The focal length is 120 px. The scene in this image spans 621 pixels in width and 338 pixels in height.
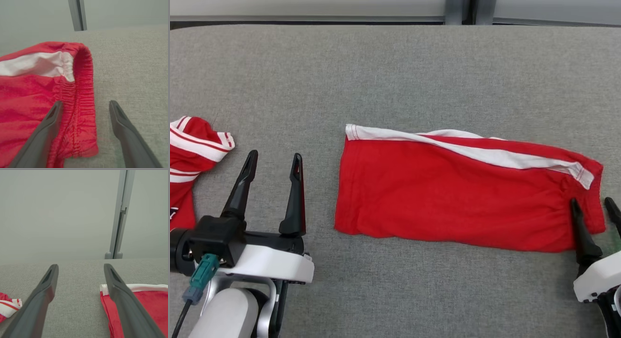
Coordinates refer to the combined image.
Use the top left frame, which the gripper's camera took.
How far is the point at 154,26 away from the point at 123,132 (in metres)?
0.266

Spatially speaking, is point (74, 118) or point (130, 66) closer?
point (74, 118)

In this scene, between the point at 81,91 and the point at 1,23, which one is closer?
the point at 81,91

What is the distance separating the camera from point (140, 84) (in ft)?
0.418

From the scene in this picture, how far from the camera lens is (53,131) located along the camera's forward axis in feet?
0.259

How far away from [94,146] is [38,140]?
0.044 m

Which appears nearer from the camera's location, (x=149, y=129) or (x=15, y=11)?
(x=149, y=129)

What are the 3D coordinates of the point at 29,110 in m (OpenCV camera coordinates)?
(-0.054, 0.026, 0.111)

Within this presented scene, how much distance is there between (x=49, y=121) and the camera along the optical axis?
8.0cm

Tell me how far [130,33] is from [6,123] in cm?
25.4

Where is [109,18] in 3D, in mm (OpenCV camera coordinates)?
(116, -302, 557)

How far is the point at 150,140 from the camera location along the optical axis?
8.7 centimetres

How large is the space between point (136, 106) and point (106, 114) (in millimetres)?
30

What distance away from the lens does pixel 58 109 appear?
0.091 meters

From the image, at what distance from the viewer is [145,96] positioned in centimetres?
11.6

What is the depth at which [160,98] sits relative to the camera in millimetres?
111

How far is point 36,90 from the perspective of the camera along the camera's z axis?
0.128 metres

